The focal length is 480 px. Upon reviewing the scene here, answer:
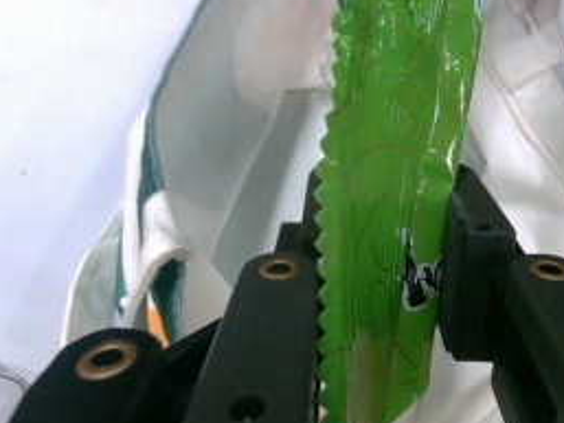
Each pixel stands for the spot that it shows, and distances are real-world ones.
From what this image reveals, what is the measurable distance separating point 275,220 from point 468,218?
8.61 inches

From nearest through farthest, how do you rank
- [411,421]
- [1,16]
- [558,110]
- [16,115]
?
[411,421] < [558,110] < [16,115] < [1,16]

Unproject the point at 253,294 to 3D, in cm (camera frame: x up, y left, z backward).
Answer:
(-1.2, 0.4, -7.2)

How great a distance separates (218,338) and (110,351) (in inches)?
0.57

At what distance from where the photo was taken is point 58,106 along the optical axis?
1.129 feet

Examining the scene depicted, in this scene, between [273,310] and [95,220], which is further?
[95,220]

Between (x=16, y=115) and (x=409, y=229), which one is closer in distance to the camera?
(x=409, y=229)

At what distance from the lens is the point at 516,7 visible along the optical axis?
10.26 inches

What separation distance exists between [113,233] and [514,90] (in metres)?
0.248

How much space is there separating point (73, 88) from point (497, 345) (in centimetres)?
34.1

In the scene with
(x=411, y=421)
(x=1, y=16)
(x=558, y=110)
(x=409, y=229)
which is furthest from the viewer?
(x=1, y=16)

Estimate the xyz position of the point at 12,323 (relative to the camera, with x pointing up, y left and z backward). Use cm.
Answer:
(-6.0, 14.3, -28.1)

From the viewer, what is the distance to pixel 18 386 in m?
0.266

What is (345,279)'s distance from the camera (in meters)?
0.077

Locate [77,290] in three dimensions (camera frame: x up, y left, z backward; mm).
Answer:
(-44, 112, -287)

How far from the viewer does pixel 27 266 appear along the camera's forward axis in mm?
295

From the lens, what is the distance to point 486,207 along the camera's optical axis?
3.36 inches

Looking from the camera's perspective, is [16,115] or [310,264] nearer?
[310,264]

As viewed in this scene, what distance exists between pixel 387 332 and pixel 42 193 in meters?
0.281

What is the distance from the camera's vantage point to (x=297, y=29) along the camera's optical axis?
306mm

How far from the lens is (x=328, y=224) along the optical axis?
77 millimetres

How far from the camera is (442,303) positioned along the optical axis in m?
0.090

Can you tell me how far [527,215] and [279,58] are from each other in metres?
0.179
